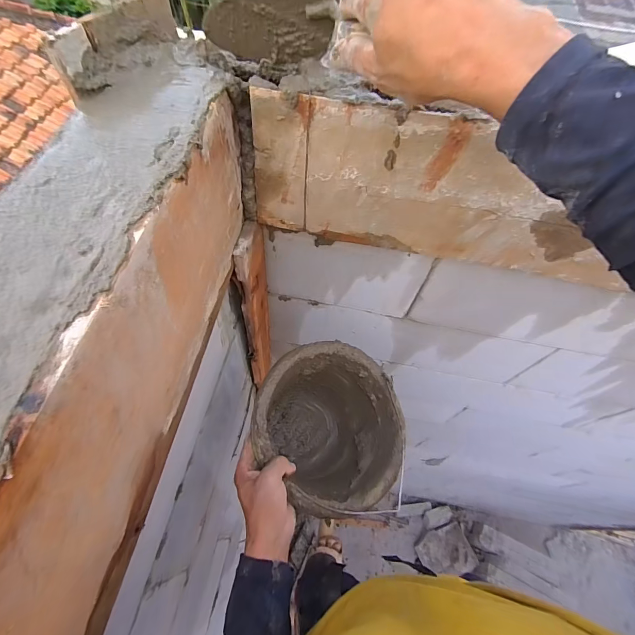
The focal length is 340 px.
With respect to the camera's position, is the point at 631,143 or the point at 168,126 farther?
the point at 168,126

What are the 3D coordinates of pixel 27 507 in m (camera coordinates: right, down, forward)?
(-0.149, 0.098, 0.175)

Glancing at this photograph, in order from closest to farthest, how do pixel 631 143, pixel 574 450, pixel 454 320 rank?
pixel 631 143 < pixel 454 320 < pixel 574 450

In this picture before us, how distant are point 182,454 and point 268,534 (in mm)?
161

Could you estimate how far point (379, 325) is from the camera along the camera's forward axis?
708mm

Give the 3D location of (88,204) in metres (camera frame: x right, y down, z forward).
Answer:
(-0.171, -0.084, 0.253)

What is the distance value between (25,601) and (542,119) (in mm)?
396

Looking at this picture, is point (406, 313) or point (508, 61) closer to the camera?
point (508, 61)

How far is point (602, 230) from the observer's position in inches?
8.45

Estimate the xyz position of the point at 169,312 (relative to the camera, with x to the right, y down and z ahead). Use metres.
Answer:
(-0.128, -0.004, 0.295)

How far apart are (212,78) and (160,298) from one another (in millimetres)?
232

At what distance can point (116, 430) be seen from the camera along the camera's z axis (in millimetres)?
241

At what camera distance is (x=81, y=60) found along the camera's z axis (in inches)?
12.04

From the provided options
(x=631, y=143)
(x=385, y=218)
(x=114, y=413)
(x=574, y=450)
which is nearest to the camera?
(x=631, y=143)

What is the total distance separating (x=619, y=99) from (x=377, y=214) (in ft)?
0.889

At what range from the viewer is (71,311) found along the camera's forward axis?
0.204m

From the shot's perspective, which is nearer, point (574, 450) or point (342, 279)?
point (342, 279)

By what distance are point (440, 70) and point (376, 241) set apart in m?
0.264

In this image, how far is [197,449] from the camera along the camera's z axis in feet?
1.675

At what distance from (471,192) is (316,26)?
23.5cm

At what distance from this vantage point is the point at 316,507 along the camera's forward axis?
469 mm

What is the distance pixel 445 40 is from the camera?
0.214 meters

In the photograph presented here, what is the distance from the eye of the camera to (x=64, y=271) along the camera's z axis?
22.0 cm
